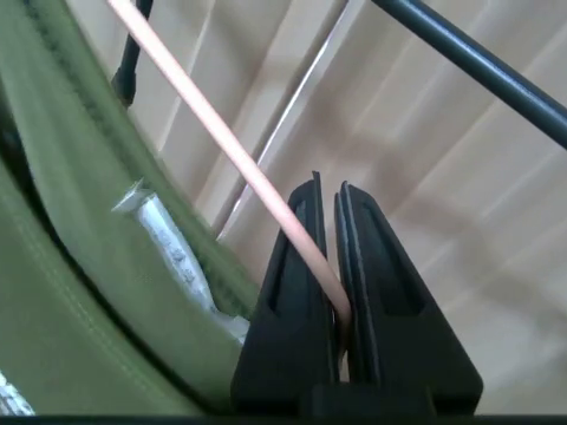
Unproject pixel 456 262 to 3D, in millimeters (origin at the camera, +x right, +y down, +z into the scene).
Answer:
(272, 79, 593)

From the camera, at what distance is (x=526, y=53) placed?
0.413 meters

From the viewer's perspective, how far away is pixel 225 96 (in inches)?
26.74

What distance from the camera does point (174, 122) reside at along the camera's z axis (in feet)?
2.637

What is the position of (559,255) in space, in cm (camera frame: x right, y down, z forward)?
(38.3, 6.0, 51.5)

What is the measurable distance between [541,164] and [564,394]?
0.435 metres

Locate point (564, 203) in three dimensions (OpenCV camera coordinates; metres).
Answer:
(0.361, -0.011, 0.477)

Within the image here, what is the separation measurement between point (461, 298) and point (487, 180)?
0.222 meters

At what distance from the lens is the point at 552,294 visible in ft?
1.808

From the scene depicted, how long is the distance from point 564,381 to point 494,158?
42.4 centimetres

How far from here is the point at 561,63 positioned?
40.2cm

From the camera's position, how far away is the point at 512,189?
1.636 ft

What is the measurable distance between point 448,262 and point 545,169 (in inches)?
7.88

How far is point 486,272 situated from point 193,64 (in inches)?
23.01

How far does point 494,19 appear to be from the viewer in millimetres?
410

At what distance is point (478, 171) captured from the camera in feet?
1.663

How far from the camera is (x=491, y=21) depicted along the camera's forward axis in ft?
1.352
